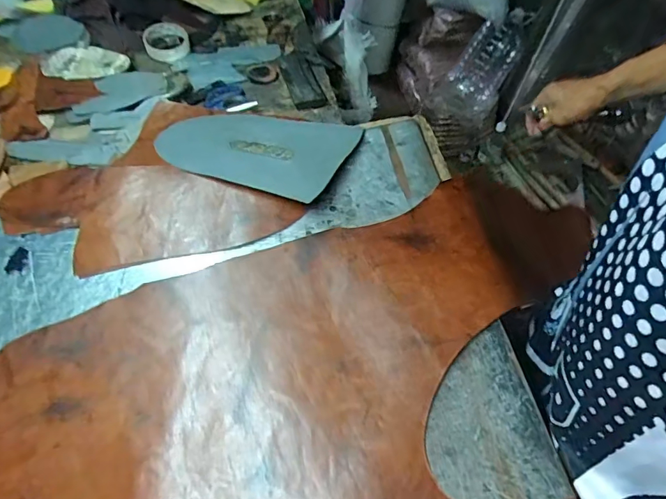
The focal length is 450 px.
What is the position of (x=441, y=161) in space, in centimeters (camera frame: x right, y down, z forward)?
(15.0, -12.2, 62.3)

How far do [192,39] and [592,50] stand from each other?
1552 mm

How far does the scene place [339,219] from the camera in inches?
22.67

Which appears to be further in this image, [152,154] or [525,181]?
[525,181]

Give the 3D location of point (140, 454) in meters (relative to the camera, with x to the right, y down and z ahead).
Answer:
(-0.177, 0.189, 0.420)

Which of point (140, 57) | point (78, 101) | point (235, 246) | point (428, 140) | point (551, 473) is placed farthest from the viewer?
point (140, 57)

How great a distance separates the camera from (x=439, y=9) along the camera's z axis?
1913 millimetres

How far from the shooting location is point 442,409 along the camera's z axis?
17.02 inches

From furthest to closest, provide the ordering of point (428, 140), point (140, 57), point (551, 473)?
point (140, 57) > point (428, 140) > point (551, 473)

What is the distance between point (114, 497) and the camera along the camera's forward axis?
40.1cm

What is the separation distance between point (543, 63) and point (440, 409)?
1.670 meters

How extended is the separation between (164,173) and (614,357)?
0.575m

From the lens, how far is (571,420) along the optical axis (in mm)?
357

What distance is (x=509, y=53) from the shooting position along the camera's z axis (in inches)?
68.12

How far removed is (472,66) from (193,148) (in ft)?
4.619

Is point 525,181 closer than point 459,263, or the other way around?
point 459,263

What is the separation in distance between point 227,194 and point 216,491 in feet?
1.165

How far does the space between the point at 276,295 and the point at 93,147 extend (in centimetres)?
43.3

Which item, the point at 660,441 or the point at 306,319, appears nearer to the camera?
the point at 660,441

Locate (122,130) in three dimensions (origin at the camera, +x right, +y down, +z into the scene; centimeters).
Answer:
(-34.2, -19.4, 74.0)

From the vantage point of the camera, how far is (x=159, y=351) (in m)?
0.482

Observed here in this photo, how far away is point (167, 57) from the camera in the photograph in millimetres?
899

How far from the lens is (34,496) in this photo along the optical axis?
0.408 metres
